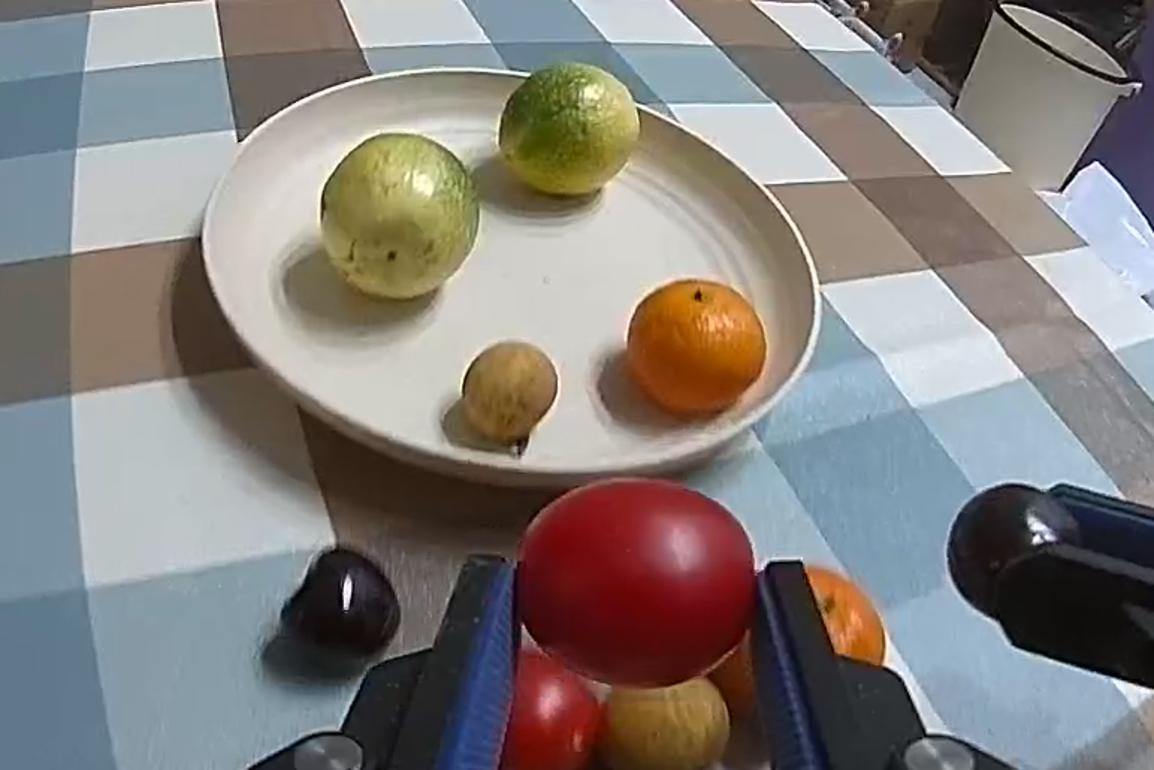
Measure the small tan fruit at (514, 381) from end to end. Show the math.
True span ≈ 2.7 cm
Edge pixels: (477, 430), (539, 350)
Span in the image = sqrt((539 - 477)^2 + (430 - 350)^2) = 101 px
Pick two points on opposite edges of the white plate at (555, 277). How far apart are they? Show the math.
True span ≈ 19.3 cm
Edge pixels: (211, 200), (807, 359)
Span in the image = sqrt((807 - 211)^2 + (359 - 200)^2) = 617 px
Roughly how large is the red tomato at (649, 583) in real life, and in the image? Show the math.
True span ≈ 3.2 cm
Edge pixels: (516, 583), (754, 583)
Span in the image = 754 - 516 = 238 px
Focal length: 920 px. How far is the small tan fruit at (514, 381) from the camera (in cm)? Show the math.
Depth = focal length * true span / span in the image = 920 * 2.7 / 101 = 24.6 cm
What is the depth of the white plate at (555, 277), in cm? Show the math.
Depth = focal length * true span / span in the image = 920 * 19.3 / 617 = 28.8 cm
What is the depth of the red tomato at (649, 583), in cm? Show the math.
Depth = focal length * true span / span in the image = 920 * 3.2 / 238 = 12.4 cm
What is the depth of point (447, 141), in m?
0.345
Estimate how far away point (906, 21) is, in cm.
156.7
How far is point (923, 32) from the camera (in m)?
1.600
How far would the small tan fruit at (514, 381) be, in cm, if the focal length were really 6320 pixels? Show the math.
Depth = focal length * true span / span in the image = 6320 * 2.7 / 101 = 169.0 cm
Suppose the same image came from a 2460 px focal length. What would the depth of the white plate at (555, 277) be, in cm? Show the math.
Depth = focal length * true span / span in the image = 2460 * 19.3 / 617 = 76.9 cm
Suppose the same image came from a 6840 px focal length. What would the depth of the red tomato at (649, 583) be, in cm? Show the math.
Depth = focal length * true span / span in the image = 6840 * 3.2 / 238 = 92.0 cm
